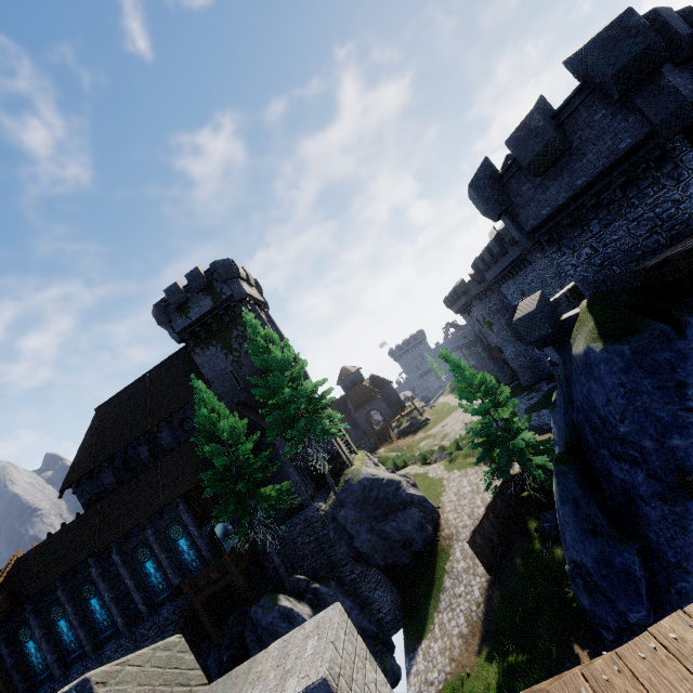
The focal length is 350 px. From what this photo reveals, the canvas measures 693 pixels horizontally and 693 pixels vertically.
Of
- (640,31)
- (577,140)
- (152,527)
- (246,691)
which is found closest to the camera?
(246,691)

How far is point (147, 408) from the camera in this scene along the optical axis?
29766 millimetres

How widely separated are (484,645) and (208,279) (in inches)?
1146

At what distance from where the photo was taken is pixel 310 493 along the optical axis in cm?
2514

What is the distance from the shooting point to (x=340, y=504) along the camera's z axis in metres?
21.1

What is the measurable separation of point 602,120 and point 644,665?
1380cm

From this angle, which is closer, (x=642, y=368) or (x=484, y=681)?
(x=642, y=368)

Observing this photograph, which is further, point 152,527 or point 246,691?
point 152,527

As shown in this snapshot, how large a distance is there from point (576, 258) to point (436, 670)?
63.0 feet

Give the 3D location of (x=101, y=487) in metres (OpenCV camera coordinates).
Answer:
(-20.56, 11.85, 29.05)

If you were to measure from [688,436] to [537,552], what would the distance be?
12.2m

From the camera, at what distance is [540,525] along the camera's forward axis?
19.3m

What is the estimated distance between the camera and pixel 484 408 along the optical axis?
2075 cm

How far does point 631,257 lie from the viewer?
12242 millimetres

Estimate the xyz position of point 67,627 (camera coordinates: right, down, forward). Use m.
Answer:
(-20.43, 20.59, 25.39)

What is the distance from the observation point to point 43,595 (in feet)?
84.4

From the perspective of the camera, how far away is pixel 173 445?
2844 cm

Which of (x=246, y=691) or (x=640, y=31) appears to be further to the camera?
(x=640, y=31)

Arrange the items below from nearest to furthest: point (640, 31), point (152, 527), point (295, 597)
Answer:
1. point (640, 31)
2. point (295, 597)
3. point (152, 527)

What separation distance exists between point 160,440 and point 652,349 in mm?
31438

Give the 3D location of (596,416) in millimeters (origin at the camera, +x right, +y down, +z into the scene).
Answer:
(8919, 2496, 12383)

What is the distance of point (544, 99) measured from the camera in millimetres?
12188

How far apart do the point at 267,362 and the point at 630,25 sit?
20394 mm
